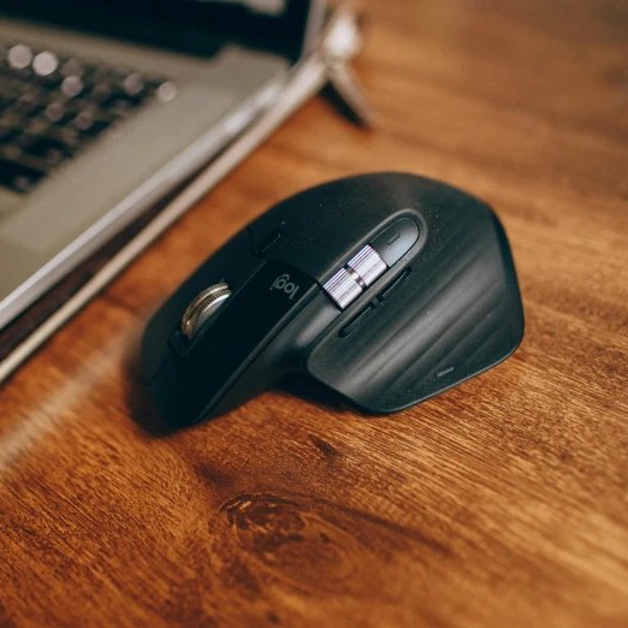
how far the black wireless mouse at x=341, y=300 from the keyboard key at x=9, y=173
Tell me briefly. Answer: roughly 0.159 metres
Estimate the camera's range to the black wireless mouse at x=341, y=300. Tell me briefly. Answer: Around 0.224 metres.
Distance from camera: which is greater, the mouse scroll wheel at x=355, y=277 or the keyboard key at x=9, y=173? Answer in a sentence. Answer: It's the keyboard key.
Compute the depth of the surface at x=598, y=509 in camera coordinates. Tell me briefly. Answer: Looks like 0.211 metres.
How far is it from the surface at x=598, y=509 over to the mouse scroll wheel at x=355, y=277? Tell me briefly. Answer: Close to 0.089 metres.
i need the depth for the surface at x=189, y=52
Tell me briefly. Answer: Approximately 0.365 metres.
